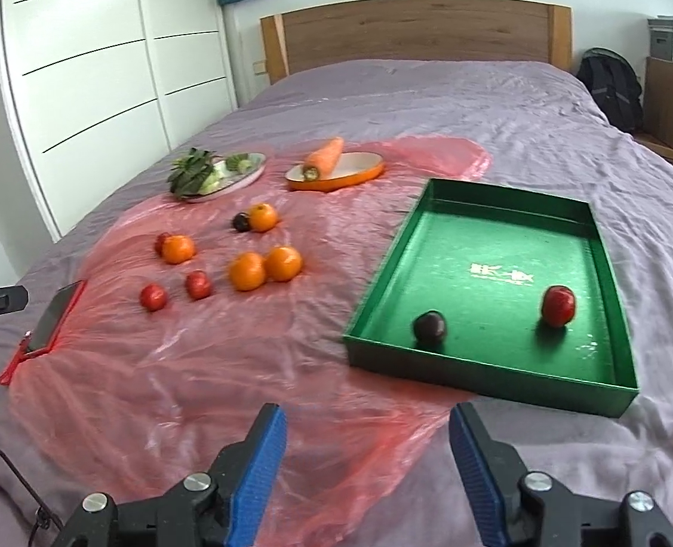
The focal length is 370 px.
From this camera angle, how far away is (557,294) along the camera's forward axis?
26.3 cm

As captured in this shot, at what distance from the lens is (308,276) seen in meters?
0.381

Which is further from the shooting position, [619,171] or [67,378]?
[619,171]

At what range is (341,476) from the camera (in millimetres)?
195

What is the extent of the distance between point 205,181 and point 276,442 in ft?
2.054

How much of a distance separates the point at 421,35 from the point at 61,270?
1.726 meters

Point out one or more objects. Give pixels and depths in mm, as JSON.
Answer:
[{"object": "shallow rectangular green tray", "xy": [607, 282], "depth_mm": 284}, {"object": "shiny red apple", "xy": [558, 304], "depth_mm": 260}]

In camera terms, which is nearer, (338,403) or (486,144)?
(338,403)

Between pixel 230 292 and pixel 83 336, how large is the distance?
0.203 metres

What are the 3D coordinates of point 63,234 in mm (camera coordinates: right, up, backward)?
(-939, 163, -1004)

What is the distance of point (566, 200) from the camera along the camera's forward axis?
1.304ft

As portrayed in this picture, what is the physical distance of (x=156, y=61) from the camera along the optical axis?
1.305m

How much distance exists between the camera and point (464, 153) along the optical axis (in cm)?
52.2

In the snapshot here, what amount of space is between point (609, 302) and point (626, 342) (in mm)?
64

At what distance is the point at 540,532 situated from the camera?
49mm

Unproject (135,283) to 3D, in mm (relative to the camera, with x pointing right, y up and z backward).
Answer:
(-265, -6, -434)

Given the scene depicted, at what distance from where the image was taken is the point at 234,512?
65 millimetres

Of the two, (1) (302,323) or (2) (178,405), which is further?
(1) (302,323)
